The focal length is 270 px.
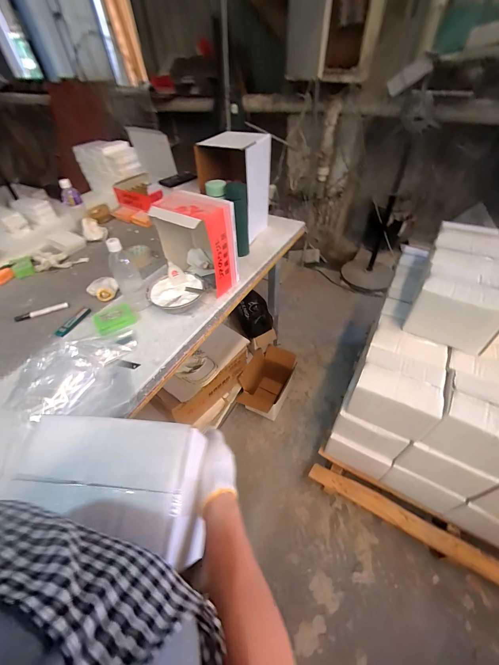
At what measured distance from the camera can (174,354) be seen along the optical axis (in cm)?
68.7

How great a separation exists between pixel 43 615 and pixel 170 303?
2.120 ft

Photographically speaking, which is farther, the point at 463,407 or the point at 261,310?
the point at 261,310

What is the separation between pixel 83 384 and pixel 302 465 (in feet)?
3.283

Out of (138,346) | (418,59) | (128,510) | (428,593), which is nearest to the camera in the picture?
(128,510)

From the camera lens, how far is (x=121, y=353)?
0.682 m

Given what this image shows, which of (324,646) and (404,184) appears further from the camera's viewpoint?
(404,184)

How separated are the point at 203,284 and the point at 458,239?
0.937 meters

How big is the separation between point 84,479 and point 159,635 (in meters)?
0.227

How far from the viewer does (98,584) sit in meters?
0.179

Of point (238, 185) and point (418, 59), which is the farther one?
point (418, 59)

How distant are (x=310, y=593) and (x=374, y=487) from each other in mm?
429

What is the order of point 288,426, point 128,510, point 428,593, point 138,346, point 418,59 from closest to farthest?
1. point 128,510
2. point 138,346
3. point 428,593
4. point 288,426
5. point 418,59

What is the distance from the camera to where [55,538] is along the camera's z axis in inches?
8.16

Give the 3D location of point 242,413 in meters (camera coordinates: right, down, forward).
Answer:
(-0.033, 0.412, 1.396)

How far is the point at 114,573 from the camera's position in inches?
7.49

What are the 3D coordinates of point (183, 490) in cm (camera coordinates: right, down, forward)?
(-8.0, 19.3, 33.5)

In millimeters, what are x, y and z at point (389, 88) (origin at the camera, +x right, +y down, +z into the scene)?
(921, -1605, 1802)

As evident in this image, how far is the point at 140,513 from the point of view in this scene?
1.016 feet

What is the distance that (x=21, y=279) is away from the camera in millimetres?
956

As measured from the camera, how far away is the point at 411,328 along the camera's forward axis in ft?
3.020

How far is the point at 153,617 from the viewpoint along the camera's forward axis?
17.3 cm

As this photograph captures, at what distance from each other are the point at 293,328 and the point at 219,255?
1.224m
